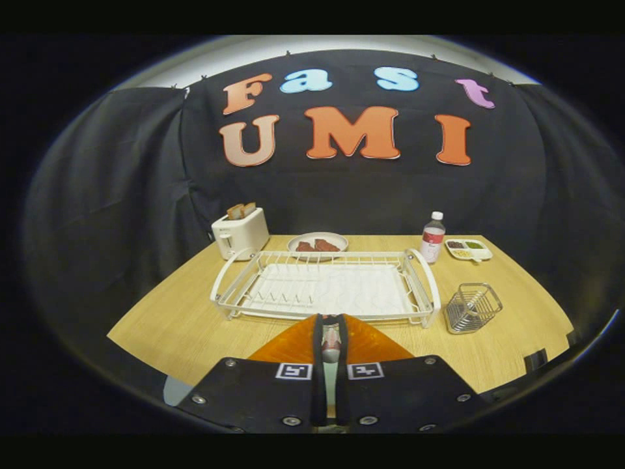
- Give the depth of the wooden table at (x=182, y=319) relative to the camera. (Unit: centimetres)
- 38.4 centimetres
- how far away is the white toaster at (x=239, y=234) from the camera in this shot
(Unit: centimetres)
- 59.9 centimetres
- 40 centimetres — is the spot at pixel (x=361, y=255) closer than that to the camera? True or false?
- false
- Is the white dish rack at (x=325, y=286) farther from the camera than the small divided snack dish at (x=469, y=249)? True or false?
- false
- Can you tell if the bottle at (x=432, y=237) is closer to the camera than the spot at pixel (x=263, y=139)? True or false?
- true
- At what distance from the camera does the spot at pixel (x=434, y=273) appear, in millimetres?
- 518 millimetres
